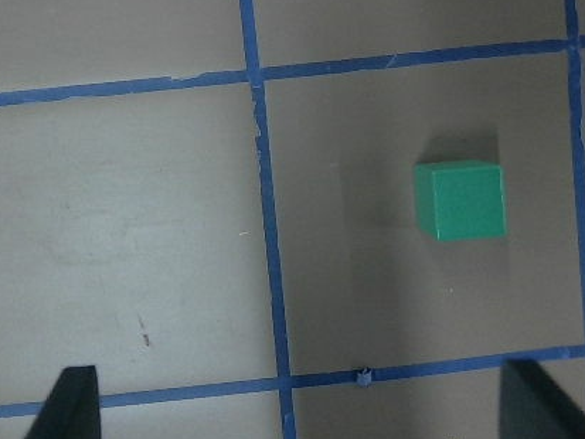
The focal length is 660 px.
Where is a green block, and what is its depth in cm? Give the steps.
Pixel: (458, 194)
Endpoints: (417, 203), (503, 197)
Span in pixels = √((503 − 417)² + (203 − 197)²) = 86 px
Real span ≈ 5.9 cm
Depth = focal length × real span / span in pixels = 660 × 5.9 / 86 = 45.3 cm
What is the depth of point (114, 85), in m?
0.489
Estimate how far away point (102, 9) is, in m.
0.486
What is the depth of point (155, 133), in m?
0.492
